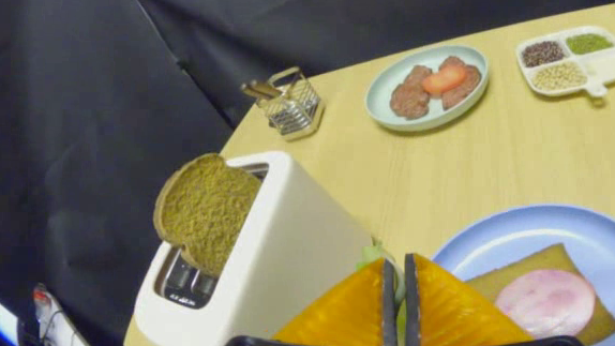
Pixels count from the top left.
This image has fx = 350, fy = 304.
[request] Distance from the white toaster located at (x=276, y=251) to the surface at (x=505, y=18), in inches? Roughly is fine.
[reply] approximately 28 inches
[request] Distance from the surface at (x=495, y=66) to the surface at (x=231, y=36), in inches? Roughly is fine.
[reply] approximately 27 inches
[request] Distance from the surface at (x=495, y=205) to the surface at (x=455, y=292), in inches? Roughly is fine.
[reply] approximately 9 inches
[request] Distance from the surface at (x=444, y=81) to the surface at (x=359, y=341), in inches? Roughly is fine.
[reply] approximately 18 inches
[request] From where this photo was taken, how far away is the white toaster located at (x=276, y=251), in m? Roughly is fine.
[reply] approximately 0.22 meters
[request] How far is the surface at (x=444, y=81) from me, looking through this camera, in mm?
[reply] approximately 463 millimeters
